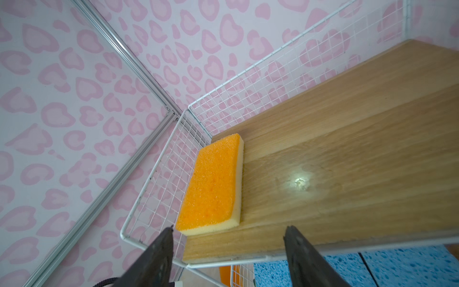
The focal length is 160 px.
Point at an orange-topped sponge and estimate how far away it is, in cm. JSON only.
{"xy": [211, 205], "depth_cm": 16.3}
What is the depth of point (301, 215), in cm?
12.8
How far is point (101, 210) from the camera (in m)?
0.500
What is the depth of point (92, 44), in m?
0.549
